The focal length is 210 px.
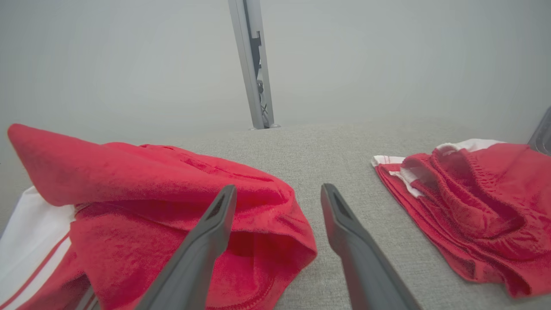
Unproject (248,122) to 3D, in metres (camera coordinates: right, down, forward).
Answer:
(-0.089, -0.165, 0.695)

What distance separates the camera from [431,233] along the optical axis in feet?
0.568

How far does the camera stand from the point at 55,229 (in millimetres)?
154

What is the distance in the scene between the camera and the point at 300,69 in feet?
1.982

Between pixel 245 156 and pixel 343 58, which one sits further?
pixel 343 58

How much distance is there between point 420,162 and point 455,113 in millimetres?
678

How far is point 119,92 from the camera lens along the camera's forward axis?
2.037ft

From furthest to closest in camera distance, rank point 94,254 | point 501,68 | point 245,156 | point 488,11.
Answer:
point 501,68 > point 488,11 > point 245,156 > point 94,254

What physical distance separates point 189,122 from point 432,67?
74.6 centimetres

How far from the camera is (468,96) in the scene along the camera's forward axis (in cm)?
63.5

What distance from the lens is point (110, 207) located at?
14.5cm

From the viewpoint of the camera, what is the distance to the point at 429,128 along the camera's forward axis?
0.342 m

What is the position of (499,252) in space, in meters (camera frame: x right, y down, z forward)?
(0.158, 0.056, 0.141)

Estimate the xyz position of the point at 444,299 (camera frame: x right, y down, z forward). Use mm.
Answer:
(116, 86, 140)

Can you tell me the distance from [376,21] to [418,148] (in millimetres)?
433

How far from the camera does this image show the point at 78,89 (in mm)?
609

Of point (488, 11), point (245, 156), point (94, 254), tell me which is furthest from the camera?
point (488, 11)

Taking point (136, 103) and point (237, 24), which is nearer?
point (237, 24)

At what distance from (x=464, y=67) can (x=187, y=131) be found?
0.861m

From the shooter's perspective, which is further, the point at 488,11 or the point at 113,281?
the point at 488,11

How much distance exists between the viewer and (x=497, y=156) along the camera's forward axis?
0.186 metres

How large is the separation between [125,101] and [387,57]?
780 millimetres

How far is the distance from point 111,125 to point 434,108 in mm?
1044
